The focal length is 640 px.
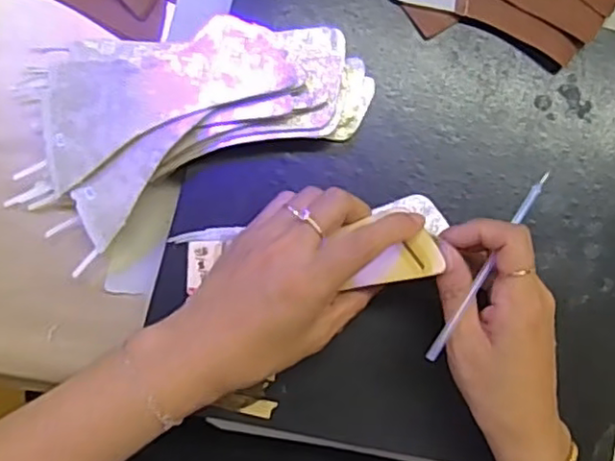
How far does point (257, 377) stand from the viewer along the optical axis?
0.35 meters

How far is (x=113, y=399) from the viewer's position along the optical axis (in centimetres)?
34.6

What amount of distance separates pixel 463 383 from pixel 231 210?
6.94 inches

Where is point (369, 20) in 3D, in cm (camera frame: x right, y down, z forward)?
(4.3, -13.7, 41.1)

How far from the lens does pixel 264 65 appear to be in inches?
14.60

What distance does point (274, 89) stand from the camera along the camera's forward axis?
371mm

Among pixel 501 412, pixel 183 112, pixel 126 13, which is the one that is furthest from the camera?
pixel 126 13

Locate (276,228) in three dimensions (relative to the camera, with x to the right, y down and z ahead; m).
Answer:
(-0.014, -0.002, 0.357)

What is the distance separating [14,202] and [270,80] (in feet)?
0.59

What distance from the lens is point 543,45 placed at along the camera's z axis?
1.328 feet

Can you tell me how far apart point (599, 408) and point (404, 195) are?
19.0cm

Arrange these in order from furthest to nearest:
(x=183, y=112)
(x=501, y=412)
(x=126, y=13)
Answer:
(x=126, y=13), (x=183, y=112), (x=501, y=412)

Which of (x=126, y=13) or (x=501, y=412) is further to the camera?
(x=126, y=13)

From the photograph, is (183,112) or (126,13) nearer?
(183,112)

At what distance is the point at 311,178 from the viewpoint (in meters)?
0.41

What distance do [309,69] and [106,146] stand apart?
126mm

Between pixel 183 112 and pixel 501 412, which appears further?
pixel 183 112

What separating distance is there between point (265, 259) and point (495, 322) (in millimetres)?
126

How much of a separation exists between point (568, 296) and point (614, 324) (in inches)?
1.41

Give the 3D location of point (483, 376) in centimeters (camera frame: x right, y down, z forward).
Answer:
(9.6, 7.8, 33.3)

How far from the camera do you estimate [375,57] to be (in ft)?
1.35

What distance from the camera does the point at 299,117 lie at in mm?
385

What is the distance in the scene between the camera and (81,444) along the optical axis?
34.5 centimetres
